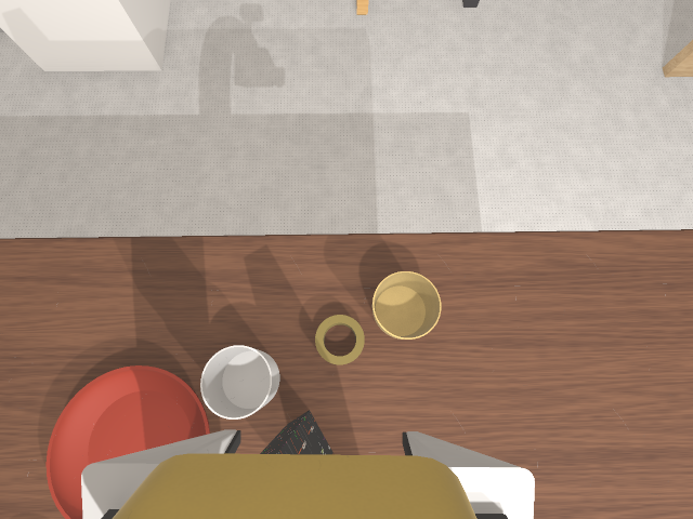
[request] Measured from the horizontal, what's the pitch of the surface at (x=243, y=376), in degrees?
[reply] around 0°
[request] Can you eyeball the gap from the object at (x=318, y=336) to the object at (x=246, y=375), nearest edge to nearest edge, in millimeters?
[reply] around 42 mm
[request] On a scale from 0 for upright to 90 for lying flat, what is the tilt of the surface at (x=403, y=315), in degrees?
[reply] around 90°
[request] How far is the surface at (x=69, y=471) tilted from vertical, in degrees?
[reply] around 52°
